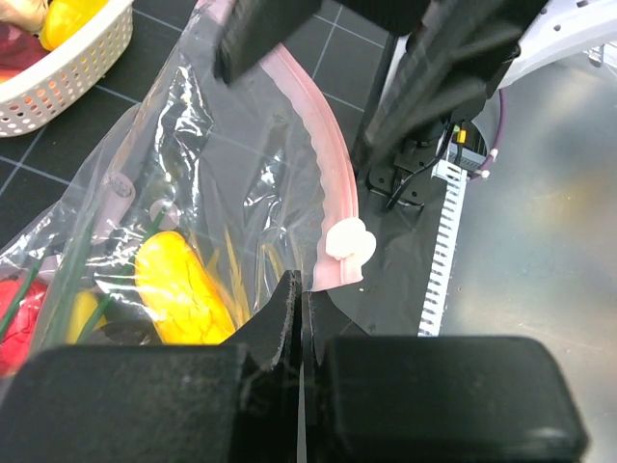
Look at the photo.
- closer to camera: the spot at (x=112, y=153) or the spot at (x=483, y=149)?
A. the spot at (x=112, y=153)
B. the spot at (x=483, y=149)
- A.
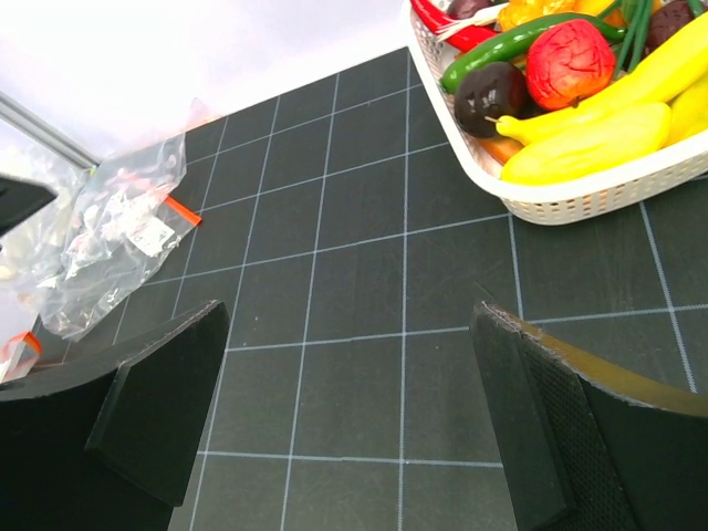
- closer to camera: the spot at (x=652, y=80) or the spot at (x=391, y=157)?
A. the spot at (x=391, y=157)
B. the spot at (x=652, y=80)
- B.
